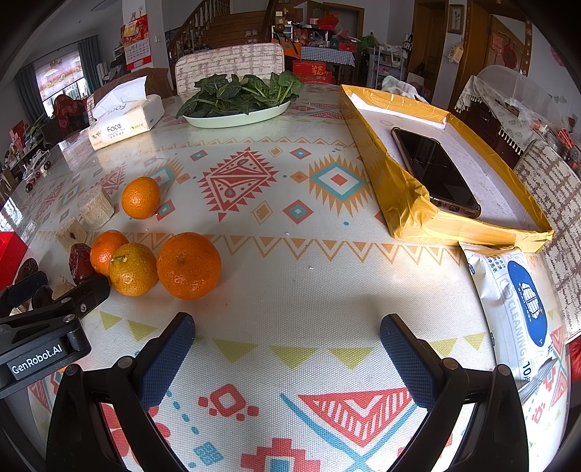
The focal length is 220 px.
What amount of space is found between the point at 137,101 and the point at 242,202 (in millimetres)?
332

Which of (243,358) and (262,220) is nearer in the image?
(243,358)

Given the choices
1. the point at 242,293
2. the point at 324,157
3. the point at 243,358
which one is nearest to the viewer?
the point at 243,358

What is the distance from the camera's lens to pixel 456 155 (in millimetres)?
245

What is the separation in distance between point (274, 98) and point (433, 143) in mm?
227

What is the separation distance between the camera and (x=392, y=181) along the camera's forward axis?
0.455ft

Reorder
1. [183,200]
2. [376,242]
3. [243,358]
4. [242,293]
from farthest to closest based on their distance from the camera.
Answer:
[183,200]
[376,242]
[242,293]
[243,358]

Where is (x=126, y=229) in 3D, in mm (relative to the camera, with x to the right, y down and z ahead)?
(-141, -19, 159)

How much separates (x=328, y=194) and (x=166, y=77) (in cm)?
89.4

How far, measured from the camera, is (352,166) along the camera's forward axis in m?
0.21

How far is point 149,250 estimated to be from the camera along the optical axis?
0.395ft

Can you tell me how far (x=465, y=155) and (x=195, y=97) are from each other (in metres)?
0.43

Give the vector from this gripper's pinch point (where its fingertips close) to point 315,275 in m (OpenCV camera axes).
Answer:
(0.016, -0.022, 0.005)

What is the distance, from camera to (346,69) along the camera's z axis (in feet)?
6.78

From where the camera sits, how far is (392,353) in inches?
3.60

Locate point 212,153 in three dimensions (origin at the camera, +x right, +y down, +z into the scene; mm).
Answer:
(-83, -110, 224)

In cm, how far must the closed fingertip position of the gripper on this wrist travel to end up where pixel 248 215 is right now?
7.7

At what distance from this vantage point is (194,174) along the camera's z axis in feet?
0.66

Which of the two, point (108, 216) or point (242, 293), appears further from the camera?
point (108, 216)

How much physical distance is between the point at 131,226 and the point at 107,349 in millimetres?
106

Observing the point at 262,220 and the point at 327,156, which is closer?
the point at 262,220

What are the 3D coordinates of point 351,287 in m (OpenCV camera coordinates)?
(0.039, 0.022, 0.129)

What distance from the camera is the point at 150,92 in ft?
1.91

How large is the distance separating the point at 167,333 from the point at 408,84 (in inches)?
21.95

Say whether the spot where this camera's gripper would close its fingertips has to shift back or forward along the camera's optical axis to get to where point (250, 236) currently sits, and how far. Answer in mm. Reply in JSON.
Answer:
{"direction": "forward", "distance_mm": 23}

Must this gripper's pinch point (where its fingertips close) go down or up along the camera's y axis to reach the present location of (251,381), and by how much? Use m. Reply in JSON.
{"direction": "down", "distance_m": 0.029}

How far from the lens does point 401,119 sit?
302mm
